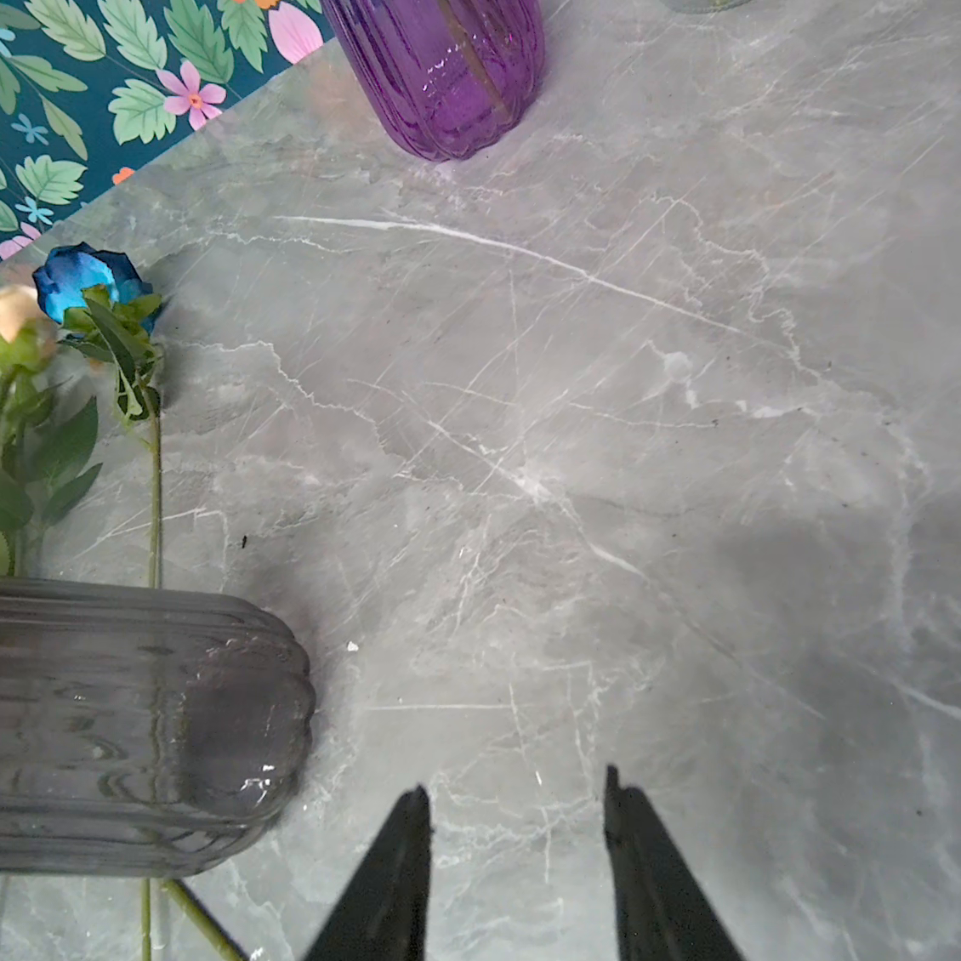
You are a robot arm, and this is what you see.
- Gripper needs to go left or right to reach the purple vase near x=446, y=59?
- left
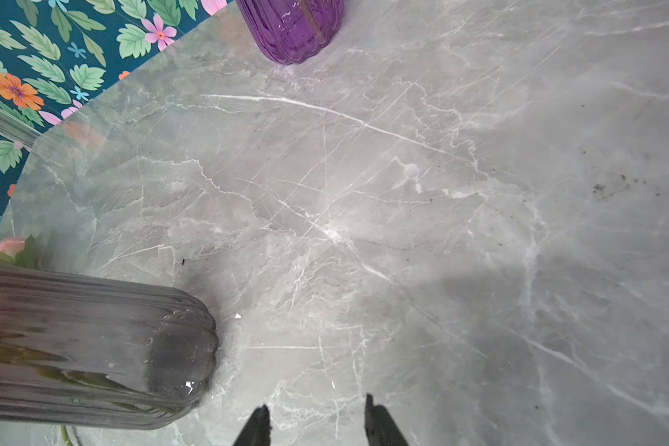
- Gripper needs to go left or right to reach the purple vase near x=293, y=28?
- left
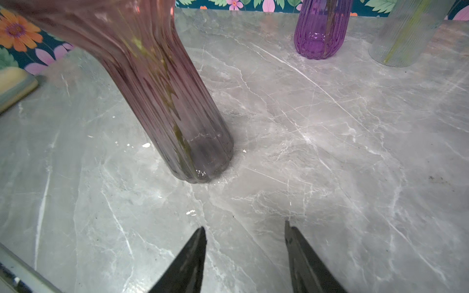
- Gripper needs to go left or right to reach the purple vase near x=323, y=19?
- right
